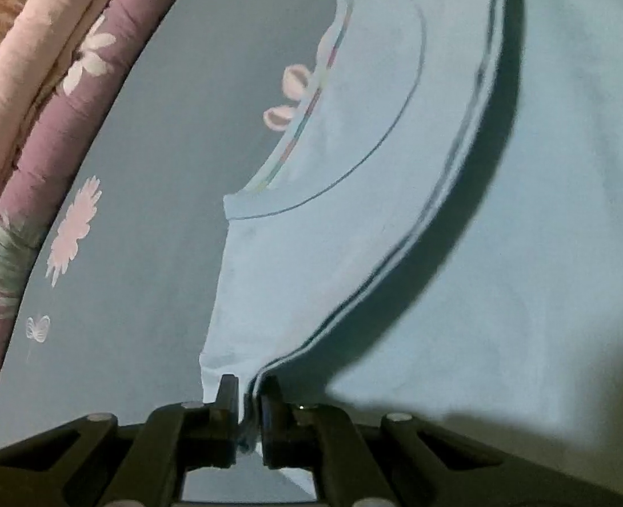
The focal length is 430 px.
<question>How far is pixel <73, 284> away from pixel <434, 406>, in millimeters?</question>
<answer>about 404 millimeters</answer>
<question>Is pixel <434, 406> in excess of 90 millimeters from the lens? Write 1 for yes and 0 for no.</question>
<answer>1</answer>
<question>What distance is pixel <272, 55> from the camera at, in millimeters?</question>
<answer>about 304 millimeters</answer>
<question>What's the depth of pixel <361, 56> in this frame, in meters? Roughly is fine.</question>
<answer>about 0.23 meters</answer>
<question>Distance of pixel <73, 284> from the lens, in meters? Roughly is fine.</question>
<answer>about 0.41 meters</answer>
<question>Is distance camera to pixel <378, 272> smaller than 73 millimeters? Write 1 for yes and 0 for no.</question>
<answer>0</answer>
